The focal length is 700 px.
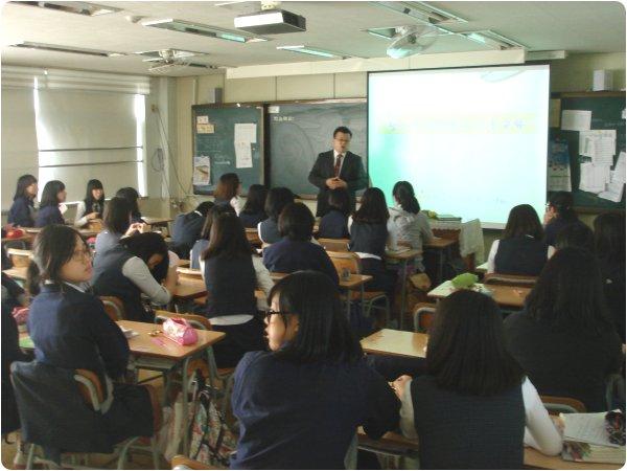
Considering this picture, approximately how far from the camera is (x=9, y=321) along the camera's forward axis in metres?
2.94

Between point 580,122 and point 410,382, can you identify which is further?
point 580,122

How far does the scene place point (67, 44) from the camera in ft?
21.6

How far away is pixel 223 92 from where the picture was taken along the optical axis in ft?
31.4

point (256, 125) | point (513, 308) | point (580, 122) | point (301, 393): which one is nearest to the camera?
point (301, 393)

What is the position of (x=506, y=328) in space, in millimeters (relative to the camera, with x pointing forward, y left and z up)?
(2736, -752, -361)

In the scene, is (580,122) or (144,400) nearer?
(144,400)

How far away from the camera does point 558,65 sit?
7.43 meters

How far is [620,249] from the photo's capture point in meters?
3.91

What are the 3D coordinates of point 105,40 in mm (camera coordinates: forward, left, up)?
(6309, 1875, 1753)

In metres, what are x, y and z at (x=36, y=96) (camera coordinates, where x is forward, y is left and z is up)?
(8.55, 3.38, 1.69)

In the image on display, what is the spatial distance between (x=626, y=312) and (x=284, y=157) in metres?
6.06

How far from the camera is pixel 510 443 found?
6.40 ft

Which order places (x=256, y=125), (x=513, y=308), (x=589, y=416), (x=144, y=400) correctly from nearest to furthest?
1. (x=589, y=416)
2. (x=144, y=400)
3. (x=513, y=308)
4. (x=256, y=125)

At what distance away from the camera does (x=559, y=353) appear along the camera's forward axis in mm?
2656

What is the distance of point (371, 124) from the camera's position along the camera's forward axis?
829 cm

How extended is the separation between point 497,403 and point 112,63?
24.1 feet

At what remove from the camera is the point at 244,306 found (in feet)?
12.9

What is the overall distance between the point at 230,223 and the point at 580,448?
7.53 ft

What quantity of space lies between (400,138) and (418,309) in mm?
4581

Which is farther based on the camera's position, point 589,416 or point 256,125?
point 256,125

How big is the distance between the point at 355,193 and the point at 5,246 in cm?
376

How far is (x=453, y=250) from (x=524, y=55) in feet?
6.83
